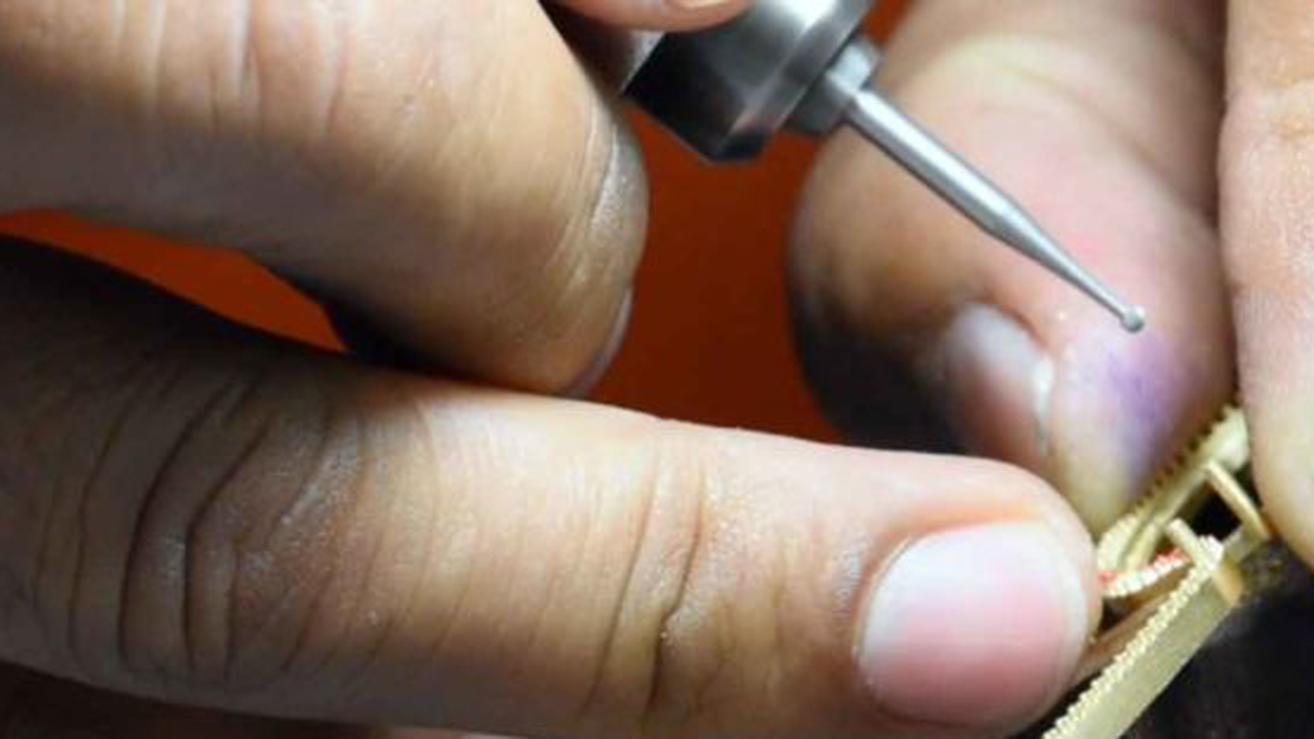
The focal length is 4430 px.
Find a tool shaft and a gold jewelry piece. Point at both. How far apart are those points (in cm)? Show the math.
Tool shaft: pixel (977, 198), depth ≈ 23.9 cm
Gold jewelry piece: pixel (1096, 714), depth ≈ 22.6 cm
Gap in the image plane ≈ 2.8 cm
Depth gap = 23.9 − 22.6 = 1.3 cm
Straight-line distance = √(gap in the image plane² + depth gap²) = √(2.8² + 1.3²) = 3.1 cm
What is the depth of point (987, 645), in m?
0.23
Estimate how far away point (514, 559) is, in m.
0.23
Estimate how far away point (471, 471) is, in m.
0.23
